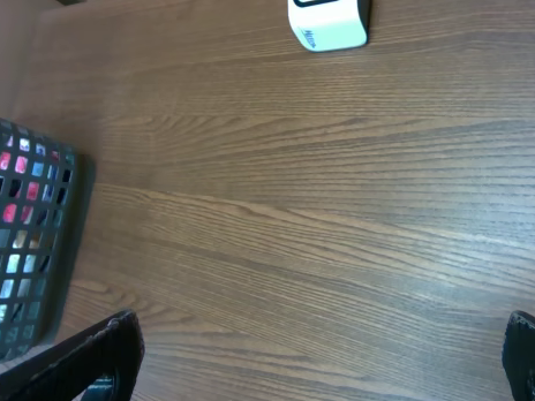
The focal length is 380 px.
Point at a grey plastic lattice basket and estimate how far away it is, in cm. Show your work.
Position in the image: (22, 174)
Endpoints: (24, 128), (24, 353)
Size in the image = 353 - 128 = 225 px
Real size ~ 34.0 cm
Depth = focal length * real size / size in the image = 380 * 34.0 / 225 = 57.4 cm
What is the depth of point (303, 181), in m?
0.47
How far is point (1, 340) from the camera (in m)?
0.53
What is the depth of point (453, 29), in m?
0.42
